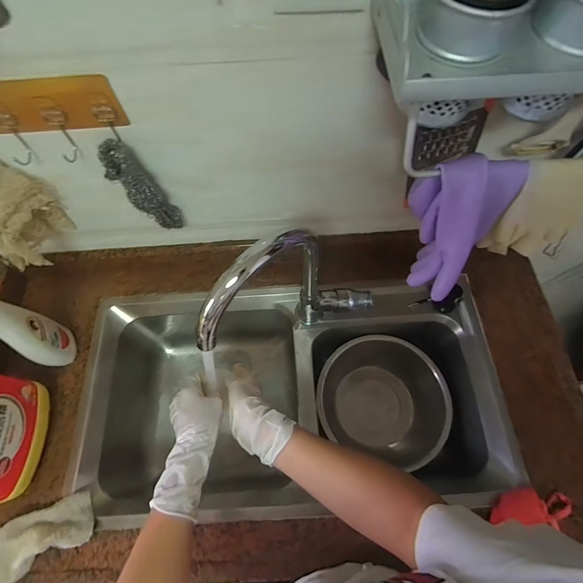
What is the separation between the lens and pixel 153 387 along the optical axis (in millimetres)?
773

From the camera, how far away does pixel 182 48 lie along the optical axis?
0.347 metres

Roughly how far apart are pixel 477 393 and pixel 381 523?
0.348 metres

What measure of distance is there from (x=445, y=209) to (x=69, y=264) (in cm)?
67.7

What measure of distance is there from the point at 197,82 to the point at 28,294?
59.6 cm

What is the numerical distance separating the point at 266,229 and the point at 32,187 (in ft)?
1.216

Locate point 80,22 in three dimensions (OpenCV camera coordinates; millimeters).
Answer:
(-203, -258, 326)

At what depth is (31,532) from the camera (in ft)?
1.680

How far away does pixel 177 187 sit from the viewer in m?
0.535

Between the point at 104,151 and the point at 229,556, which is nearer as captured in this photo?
the point at 104,151

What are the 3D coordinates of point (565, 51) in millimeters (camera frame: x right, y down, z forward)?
(211, -185, 262)

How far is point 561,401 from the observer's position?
1.942 ft

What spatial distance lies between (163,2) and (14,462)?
0.633 metres

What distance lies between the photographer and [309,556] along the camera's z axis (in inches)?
20.14

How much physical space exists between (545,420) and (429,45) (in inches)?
24.49

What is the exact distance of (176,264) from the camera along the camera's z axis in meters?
0.684

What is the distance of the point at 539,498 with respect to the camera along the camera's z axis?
520 mm

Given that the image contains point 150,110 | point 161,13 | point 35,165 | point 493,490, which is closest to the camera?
point 161,13

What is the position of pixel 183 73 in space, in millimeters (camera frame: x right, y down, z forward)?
(-119, -241, 375)

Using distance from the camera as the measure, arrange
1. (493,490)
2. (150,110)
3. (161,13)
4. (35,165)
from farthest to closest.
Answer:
(493,490), (35,165), (150,110), (161,13)

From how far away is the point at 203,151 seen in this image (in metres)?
0.479

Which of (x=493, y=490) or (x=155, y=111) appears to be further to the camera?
(x=493, y=490)

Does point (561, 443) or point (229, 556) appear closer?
point (229, 556)
